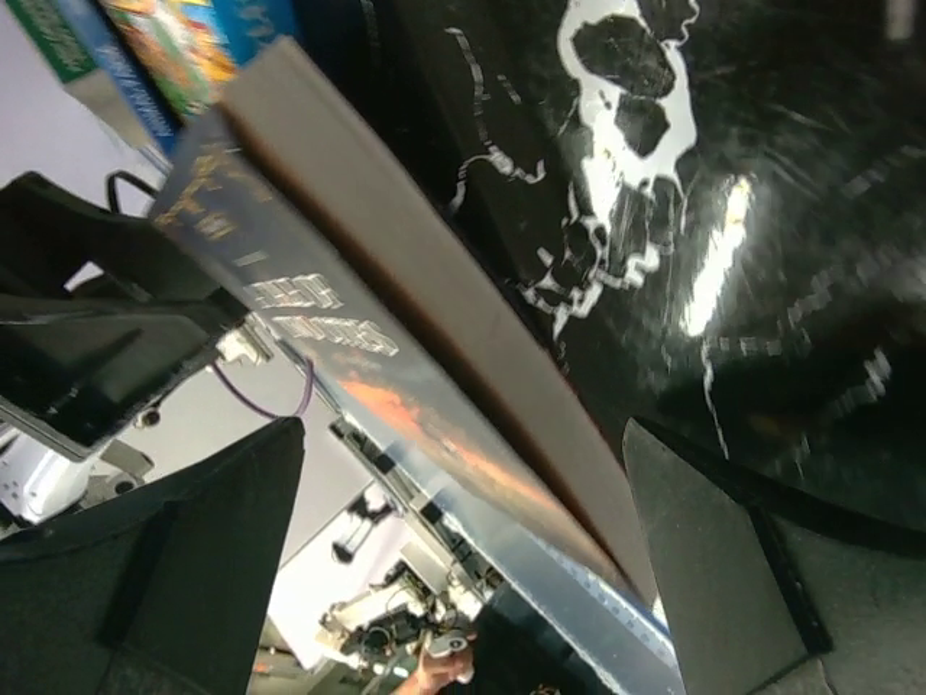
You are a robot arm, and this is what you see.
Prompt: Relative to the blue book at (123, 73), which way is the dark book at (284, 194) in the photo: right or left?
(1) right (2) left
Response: 1

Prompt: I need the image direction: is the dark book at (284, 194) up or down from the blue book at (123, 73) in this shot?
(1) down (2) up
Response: 1

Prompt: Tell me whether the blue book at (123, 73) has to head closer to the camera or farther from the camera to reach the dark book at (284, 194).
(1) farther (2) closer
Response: 2

